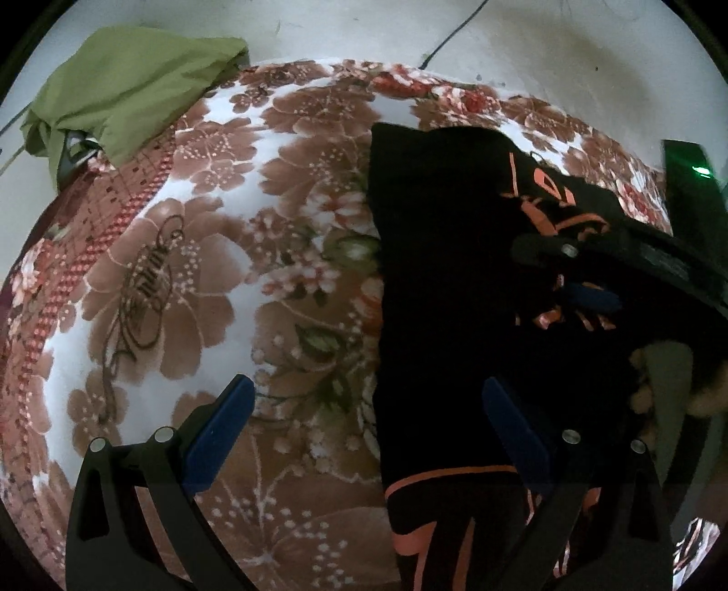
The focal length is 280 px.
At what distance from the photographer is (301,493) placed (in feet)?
0.454

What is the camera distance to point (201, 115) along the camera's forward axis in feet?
1.224

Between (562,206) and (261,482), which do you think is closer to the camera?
(261,482)

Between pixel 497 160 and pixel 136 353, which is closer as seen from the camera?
pixel 136 353

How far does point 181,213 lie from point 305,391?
0.245 m

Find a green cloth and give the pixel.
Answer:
[128,87]

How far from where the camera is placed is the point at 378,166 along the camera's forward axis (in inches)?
10.89

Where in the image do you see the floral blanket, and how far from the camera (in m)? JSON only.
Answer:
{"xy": [182, 273], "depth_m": 0.214}

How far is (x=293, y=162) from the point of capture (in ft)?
1.037

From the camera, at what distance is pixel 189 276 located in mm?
213

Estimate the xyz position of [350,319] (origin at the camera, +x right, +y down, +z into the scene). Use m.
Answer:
(-0.014, 0.013, 0.209)

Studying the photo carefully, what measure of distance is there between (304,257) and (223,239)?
0.086 meters

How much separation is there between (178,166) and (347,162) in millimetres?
249

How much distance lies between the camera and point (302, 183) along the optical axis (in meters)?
0.293

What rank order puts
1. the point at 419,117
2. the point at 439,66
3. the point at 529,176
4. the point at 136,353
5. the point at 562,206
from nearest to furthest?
the point at 136,353, the point at 562,206, the point at 529,176, the point at 419,117, the point at 439,66

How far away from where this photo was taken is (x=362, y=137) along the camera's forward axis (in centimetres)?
36.4

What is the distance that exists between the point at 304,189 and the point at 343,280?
0.433ft

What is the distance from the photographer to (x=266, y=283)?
0.217m

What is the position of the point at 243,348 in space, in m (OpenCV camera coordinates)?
(-0.091, 0.034, 0.187)
